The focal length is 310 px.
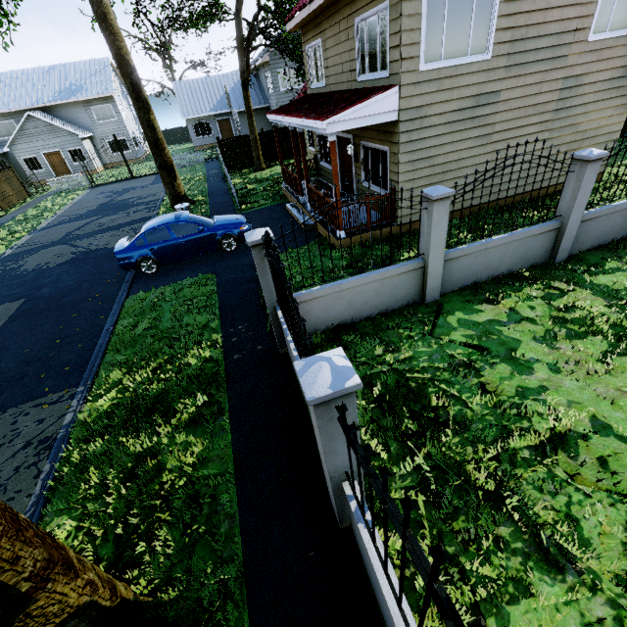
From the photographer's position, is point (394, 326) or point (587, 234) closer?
point (394, 326)

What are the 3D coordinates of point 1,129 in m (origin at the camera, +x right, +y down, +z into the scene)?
(-30.40, -17.90, 30.55)

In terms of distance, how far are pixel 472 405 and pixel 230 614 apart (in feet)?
13.0

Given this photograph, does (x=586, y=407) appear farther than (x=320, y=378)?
Yes

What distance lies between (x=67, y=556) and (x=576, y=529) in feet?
16.4

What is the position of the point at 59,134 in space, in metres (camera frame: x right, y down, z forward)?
(-24.07, -16.93, 29.69)

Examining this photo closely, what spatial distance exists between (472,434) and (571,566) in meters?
1.53

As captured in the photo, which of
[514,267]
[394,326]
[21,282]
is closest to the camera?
[394,326]

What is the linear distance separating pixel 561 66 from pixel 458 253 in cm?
691

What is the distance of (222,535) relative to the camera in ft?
12.7

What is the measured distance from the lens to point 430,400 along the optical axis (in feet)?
16.0

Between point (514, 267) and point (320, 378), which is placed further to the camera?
point (514, 267)

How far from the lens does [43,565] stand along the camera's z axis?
2.48 meters

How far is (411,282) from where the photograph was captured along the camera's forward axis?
6.57 metres

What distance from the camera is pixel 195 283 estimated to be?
371 inches

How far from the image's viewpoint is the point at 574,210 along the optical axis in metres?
6.65

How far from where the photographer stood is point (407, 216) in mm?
9578

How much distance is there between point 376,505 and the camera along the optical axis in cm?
387

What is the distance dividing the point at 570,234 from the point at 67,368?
1179 cm

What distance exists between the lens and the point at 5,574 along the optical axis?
224 cm

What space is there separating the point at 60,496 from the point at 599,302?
9901 mm

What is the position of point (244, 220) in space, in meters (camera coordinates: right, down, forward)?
(-2.44, -3.27, 11.09)

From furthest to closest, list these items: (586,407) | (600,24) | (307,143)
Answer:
(307,143) → (600,24) → (586,407)
